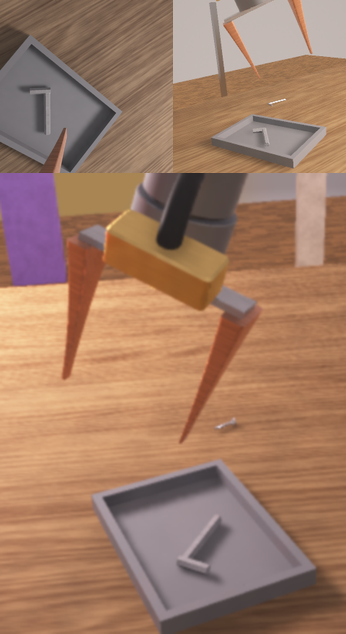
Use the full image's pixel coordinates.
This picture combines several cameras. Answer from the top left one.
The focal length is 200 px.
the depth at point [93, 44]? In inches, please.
Looks like 10.9 inches.
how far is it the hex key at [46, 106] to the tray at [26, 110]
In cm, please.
It's about 2.7 centimeters.
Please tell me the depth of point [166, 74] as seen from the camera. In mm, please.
Point [166, 74] sits about 332 millimeters away.
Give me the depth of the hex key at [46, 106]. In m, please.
Approximately 0.264 meters.
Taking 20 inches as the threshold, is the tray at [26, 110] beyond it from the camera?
no
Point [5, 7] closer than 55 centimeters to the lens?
yes
